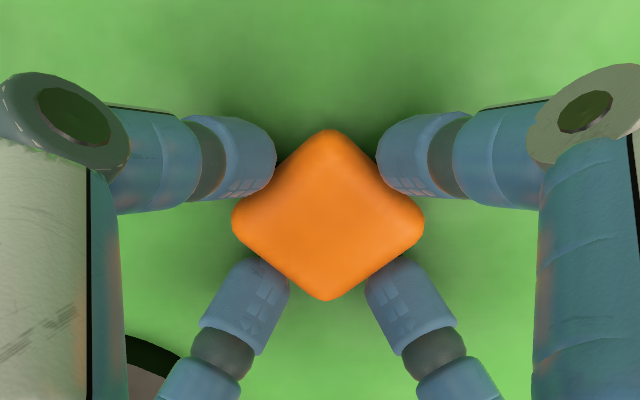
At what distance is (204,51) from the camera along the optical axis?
134 millimetres

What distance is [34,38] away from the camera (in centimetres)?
13.3

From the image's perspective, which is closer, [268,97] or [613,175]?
[613,175]

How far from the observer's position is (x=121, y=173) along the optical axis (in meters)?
0.09

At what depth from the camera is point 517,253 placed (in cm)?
16.7

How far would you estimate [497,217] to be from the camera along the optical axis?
0.16 meters

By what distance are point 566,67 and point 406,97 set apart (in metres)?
0.04

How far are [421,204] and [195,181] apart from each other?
3.06 inches

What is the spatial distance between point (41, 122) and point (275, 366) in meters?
0.15

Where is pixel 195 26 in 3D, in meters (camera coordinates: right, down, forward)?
(-0.032, -0.045, 0.131)

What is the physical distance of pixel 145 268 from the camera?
0.17 meters

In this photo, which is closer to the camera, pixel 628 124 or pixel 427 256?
pixel 628 124

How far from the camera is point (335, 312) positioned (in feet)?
0.60

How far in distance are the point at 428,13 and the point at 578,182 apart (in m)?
0.07

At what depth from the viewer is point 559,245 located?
0.07 metres

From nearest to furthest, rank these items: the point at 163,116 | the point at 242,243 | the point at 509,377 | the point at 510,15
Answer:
the point at 163,116, the point at 510,15, the point at 242,243, the point at 509,377

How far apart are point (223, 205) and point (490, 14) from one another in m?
0.09

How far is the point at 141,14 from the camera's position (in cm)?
13.0

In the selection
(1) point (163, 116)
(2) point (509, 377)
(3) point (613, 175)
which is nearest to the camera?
(3) point (613, 175)

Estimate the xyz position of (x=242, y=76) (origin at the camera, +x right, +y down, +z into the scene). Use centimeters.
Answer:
(-2.1, -3.4, 13.8)

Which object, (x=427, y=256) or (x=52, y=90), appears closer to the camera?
(x=52, y=90)

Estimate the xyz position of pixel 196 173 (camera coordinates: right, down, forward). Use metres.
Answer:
(-0.026, -0.006, 0.106)

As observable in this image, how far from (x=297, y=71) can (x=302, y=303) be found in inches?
3.30
